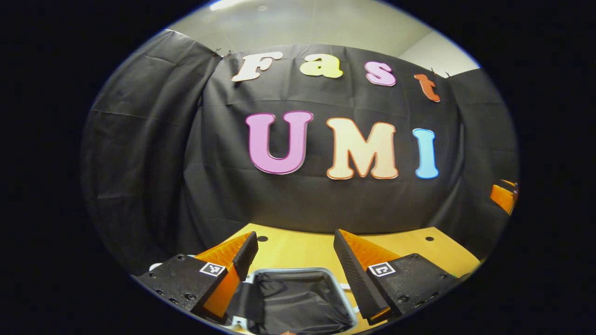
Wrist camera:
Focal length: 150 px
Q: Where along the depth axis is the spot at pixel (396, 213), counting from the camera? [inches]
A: 23.2 in
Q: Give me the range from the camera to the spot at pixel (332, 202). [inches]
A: 24.9 in
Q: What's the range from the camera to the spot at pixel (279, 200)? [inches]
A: 26.7 in
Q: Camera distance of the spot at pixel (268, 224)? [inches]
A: 28.3 in
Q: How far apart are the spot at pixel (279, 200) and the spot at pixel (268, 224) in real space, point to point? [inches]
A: 6.8 in
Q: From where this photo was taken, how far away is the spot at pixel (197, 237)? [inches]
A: 28.0 in
